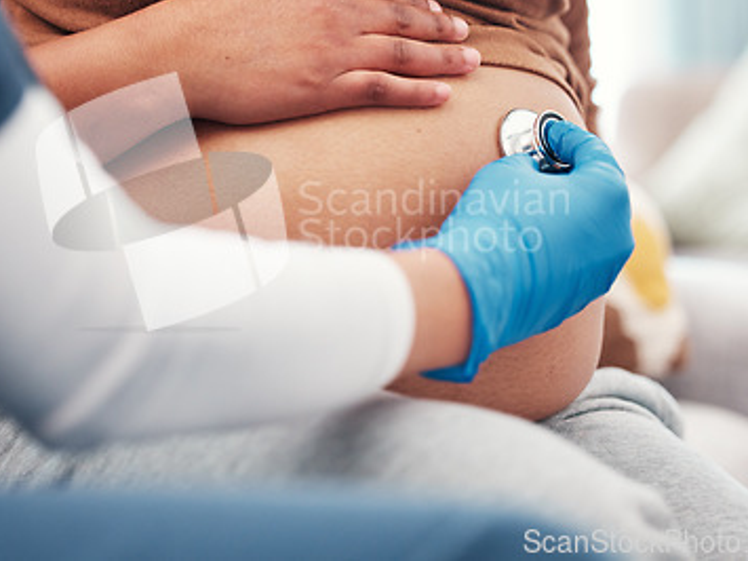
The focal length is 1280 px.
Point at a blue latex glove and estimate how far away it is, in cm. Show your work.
Pixel: (536, 243)
Opposite edges: (437, 378), (605, 146)
Size in the image = √((605 - 437)² + (378 - 146)²) = 286 px
True size ≈ 15.0 cm
Depth = focal length · true size / size in the image = 1280 · 15.0 / 286 = 67.1 cm
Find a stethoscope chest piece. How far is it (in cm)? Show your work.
Pixel: (532, 138)
Opposite edges: (508, 114), (567, 169)
Size in the image = √((567 - 508)² + (169 - 114)²) = 81 px
True size ≈ 4.9 cm
Depth = focal length · true size / size in the image = 1280 · 4.9 / 81 = 77.4 cm
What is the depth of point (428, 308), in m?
0.597
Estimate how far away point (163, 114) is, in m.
0.772
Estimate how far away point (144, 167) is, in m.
0.768
